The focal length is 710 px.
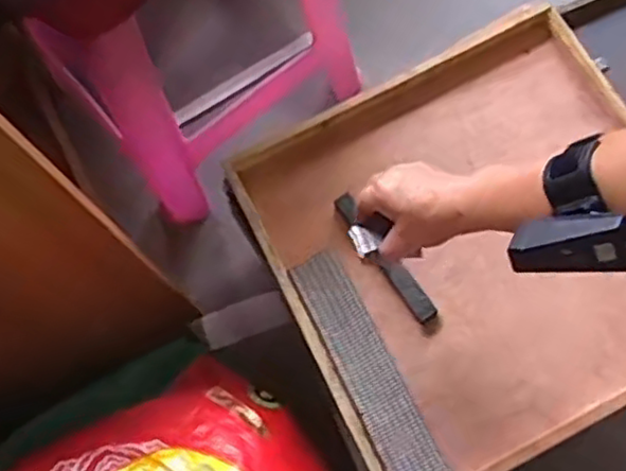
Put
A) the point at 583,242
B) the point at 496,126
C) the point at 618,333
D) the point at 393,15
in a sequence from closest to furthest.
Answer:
the point at 583,242
the point at 618,333
the point at 496,126
the point at 393,15

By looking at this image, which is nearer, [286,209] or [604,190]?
[604,190]

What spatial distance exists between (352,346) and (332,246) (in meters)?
0.120

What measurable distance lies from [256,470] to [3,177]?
0.360 meters

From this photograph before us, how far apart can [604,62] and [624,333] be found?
48.2cm

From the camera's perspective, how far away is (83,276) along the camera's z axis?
600mm

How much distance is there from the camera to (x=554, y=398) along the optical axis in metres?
0.660

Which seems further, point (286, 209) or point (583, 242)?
point (286, 209)

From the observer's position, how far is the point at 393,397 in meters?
0.664

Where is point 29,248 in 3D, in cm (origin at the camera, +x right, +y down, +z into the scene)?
(-20.8, 0.9, 53.5)

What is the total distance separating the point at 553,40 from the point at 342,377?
43.4cm

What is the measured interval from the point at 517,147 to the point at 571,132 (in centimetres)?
6.0

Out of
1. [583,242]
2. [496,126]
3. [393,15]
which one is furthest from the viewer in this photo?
[393,15]

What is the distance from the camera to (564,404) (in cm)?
65.6

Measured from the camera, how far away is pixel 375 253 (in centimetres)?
59.4

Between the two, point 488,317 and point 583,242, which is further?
point 488,317

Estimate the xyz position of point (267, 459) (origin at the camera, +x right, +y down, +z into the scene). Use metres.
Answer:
(-0.042, 0.211, 0.681)

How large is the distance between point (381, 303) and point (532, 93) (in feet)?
0.914

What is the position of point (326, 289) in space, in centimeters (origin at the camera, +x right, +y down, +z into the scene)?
(1.4, 5.1, 68.5)

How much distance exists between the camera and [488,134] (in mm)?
734

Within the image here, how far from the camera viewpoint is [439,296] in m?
0.707

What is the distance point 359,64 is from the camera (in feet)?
3.357

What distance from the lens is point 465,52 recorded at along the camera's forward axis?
74.8 centimetres
